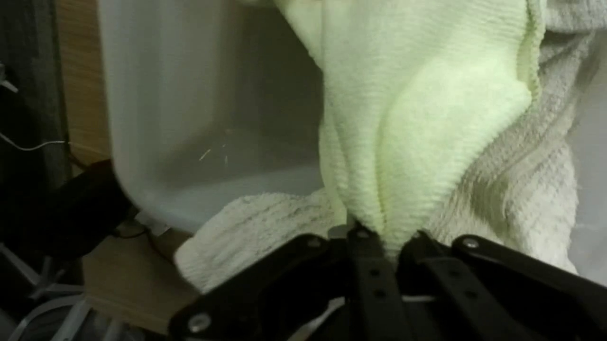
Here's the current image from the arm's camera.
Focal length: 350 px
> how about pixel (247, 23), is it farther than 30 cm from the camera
no
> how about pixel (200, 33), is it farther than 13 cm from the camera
yes
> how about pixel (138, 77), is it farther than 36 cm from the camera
no
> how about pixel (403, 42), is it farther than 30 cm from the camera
no
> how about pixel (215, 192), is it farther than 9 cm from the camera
yes
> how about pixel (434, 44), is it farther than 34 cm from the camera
no
